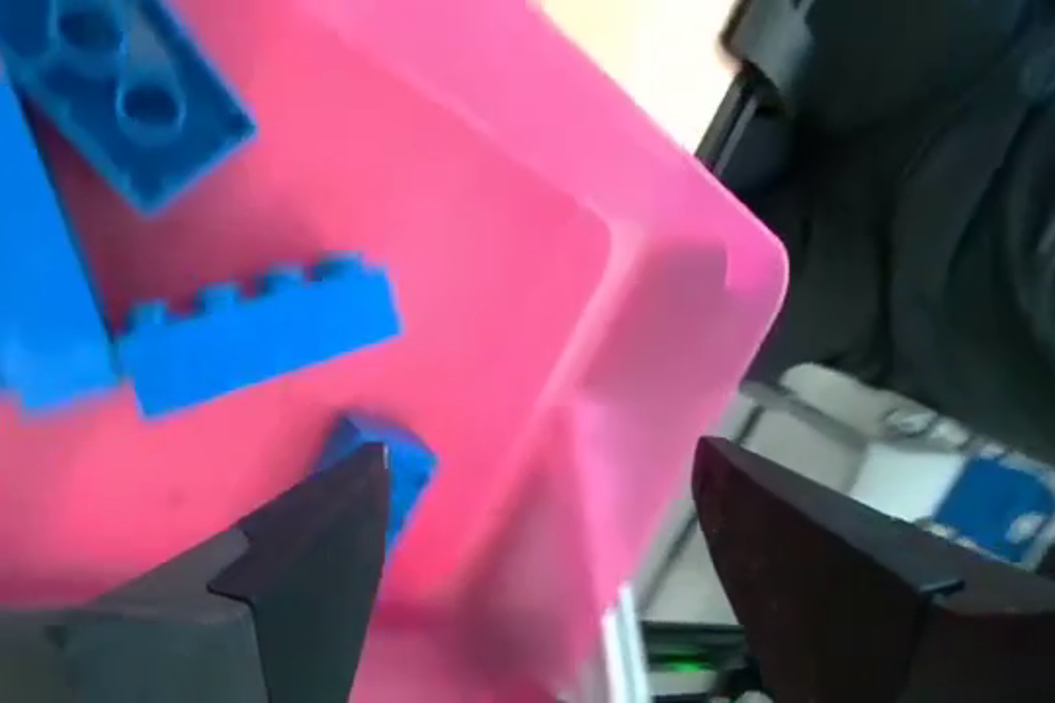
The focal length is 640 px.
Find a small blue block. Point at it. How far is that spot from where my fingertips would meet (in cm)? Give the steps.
Where the fingertips would meet: pixel (542, 468), depth: about 11.0 cm
Small blue block: pixel (198, 354), depth: about 14.8 cm
Forward = object depth - fingertip depth = 14.8 - 11.0 = 3.8 cm
Right of the fingertips: about -7.7 cm
Down from the fingertips: about -2.0 cm
Straight-line distance = sqrt(forward^2 + right^2 + down^2) = sqrt(3.8^2 + (-7.7)^2 + (-2.0)^2) = 8.8 cm
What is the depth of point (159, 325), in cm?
14.2
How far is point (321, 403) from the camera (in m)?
0.204
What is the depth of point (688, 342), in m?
0.221
